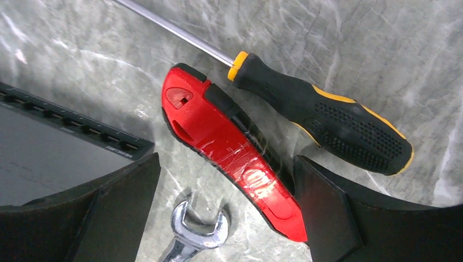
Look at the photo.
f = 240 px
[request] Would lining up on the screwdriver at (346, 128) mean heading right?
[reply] yes
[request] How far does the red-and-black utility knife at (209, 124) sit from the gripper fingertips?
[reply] about 3.0 centimetres
